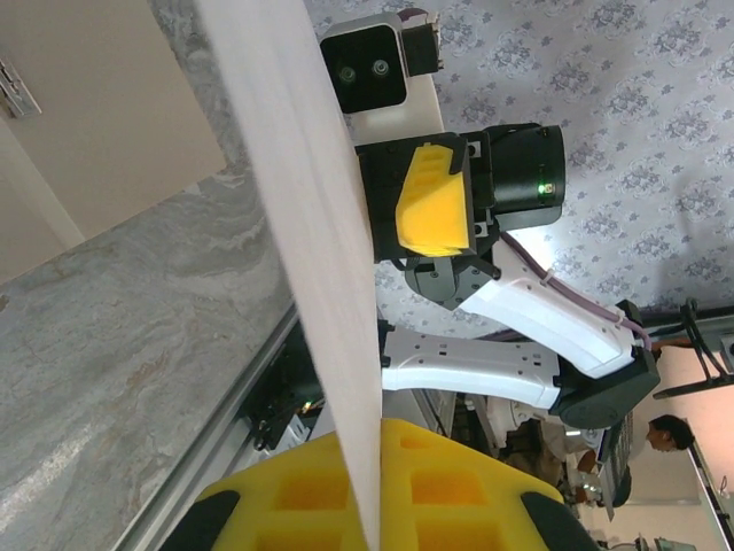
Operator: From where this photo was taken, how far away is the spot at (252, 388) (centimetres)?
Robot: Approximately 53 centimetres
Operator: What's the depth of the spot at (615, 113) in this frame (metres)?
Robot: Approximately 0.63 metres
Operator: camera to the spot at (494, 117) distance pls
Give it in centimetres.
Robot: Approximately 67 centimetres
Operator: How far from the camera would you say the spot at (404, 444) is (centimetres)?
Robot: Approximately 8 centimetres
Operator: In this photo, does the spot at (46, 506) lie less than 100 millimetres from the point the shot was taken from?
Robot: Nope
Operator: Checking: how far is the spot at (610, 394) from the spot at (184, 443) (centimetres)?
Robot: Approximately 42 centimetres
